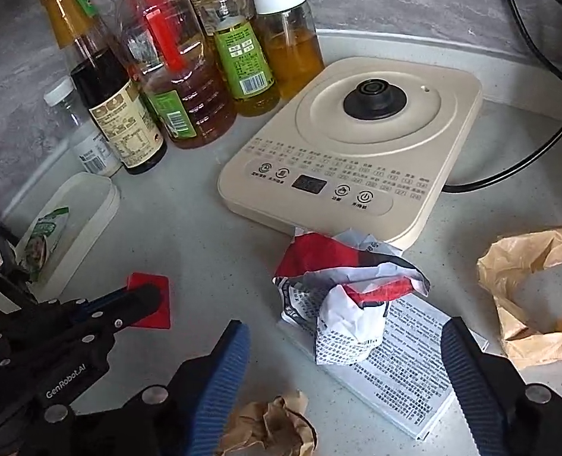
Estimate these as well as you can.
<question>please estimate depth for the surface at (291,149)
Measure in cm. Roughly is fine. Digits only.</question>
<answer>30</answer>
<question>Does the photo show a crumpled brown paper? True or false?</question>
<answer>true</answer>
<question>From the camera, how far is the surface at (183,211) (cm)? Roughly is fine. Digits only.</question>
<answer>33</answer>
